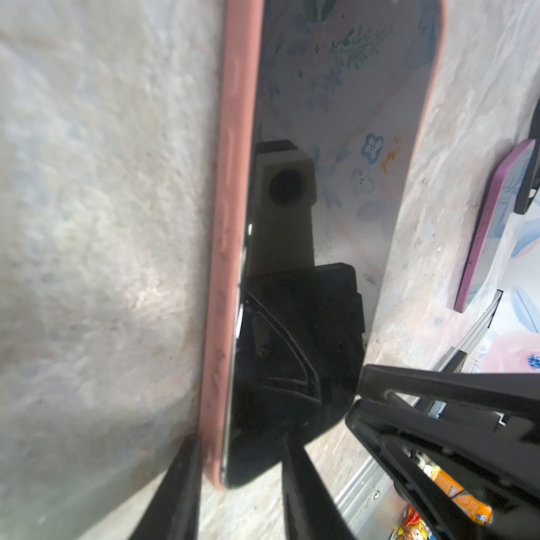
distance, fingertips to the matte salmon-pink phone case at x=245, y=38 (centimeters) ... 10.2
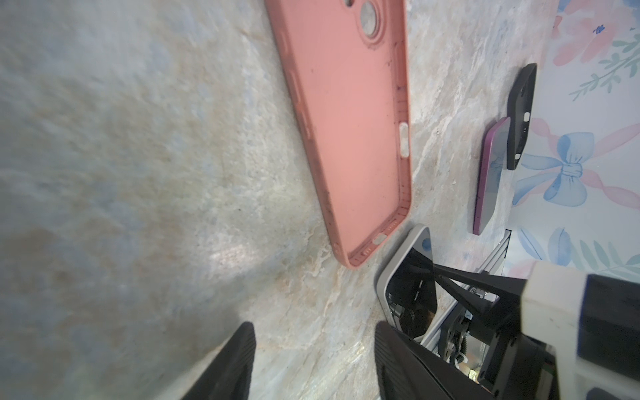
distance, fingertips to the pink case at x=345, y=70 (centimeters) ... 11.4
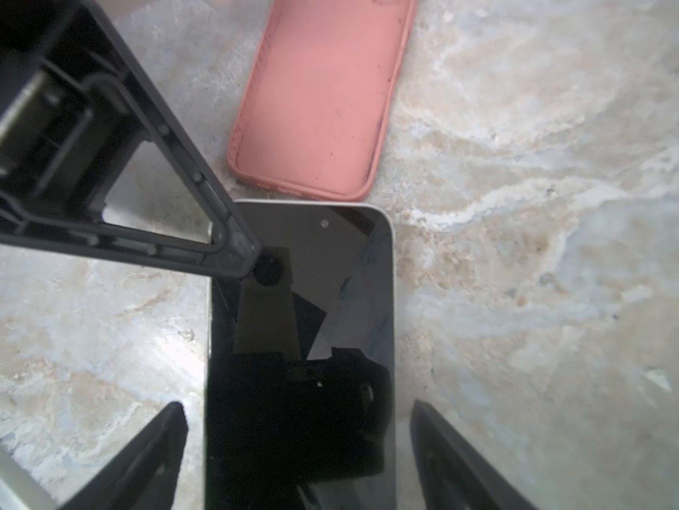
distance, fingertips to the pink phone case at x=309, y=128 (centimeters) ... 12.4
